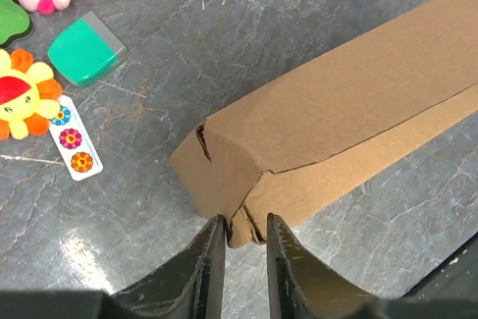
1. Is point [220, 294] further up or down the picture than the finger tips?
down
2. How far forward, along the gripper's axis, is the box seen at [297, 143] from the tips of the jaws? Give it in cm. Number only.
1.9
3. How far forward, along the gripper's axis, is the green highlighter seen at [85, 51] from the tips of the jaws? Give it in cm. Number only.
19.2
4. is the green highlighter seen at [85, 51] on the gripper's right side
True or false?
false
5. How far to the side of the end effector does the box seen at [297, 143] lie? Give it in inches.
right 0.8
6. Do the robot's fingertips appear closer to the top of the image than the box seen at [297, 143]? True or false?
false
